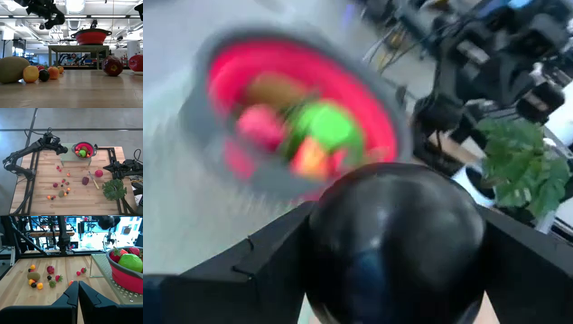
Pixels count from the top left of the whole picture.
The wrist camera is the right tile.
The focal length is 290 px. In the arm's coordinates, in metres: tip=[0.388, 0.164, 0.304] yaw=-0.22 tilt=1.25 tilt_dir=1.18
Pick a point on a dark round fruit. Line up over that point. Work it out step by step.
Dark round fruit: pixel (389, 235)
Spot straight below the gripper: (392, 214)
Gap right in the picture ≈ -0.014 m
Gap up in the picture ≈ -0.027 m
Picture right, in the arm's axes = (cos(yaw), sin(yaw)) = (cos(-0.22), sin(-0.22)) = (0.976, -0.218)
Picture up, in the arm's axes = (-sin(yaw), cos(yaw)) = (0.218, 0.976)
Move = gap right · picture right + gap up · picture up = -0.014 · (0.976, -0.218) + (-0.027) · (0.218, 0.976) = (-0.020, -0.023) m
Goal = tip + move = (0.388, 0.164) + (-0.020, -0.023) = (0.368, 0.141) m
Distance to move = √((-0.020)² + (-0.023)²) = 0.030 m
Already lined up (within 0.02 m)? 0.030 ≥ 0.02, so no
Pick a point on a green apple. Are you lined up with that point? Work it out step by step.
Green apple: pixel (326, 124)
Spot straight below the gripper: (392, 214)
Gap right in the picture ≈ -0.016 m
Gap up in the picture ≈ 0.137 m
Picture right, in the arm's axes = (cos(yaw), sin(yaw)) = (cos(-0.22), sin(-0.22)) = (0.976, -0.218)
Picture up, in the arm's axes = (-sin(yaw), cos(yaw)) = (0.218, 0.976)
Move = gap right · picture right + gap up · picture up = -0.016 · (0.976, -0.218) + 0.137 · (0.218, 0.976) = (0.014, 0.137) m
Goal = tip + move = (0.388, 0.164) + (0.014, 0.137) = (0.402, 0.301) m
Distance to move = √(0.014² + 0.137²) = 0.138 m
Lined up (within 0.02 m)? 0.138 ≥ 0.02, so no
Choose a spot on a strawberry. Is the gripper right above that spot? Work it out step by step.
Strawberry: pixel (259, 129)
Spot straight below the gripper: (392, 214)
Gap right in the picture ≈ -0.062 m
Gap up in the picture ≈ 0.095 m
Picture right, in the arm's axes = (cos(yaw), sin(yaw)) = (cos(-0.22), sin(-0.22)) = (0.976, -0.218)
Picture up, in the arm's axes = (-sin(yaw), cos(yaw)) = (0.218, 0.976)
Move = gap right · picture right + gap up · picture up = -0.062 · (0.976, -0.218) + 0.095 · (0.218, 0.976) = (-0.040, 0.106) m
Goal = tip + move = (0.388, 0.164) + (-0.040, 0.106) = (0.348, 0.270) m
Distance to move = √((-0.040)² + 0.106²) = 0.113 m
Lined up (within 0.02 m)? 0.113 ≥ 0.02, so no
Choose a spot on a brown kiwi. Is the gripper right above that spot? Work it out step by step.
Brown kiwi: pixel (277, 88)
Spot straight below the gripper: (392, 214)
Gap right in the picture ≈ -0.066 m
Gap up in the picture ≈ 0.181 m
Picture right, in the arm's axes = (cos(yaw), sin(yaw)) = (cos(-0.22), sin(-0.22)) = (0.976, -0.218)
Picture up, in the arm's axes = (-sin(yaw), cos(yaw)) = (0.218, 0.976)
Move = gap right · picture right + gap up · picture up = -0.066 · (0.976, -0.218) + 0.181 · (0.218, 0.976) = (-0.025, 0.191) m
Goal = tip + move = (0.388, 0.164) + (-0.025, 0.191) = (0.363, 0.355) m
Distance to move = √((-0.025)² + 0.191²) = 0.193 m
Lined up (within 0.02 m)? 0.193 ≥ 0.02, so no
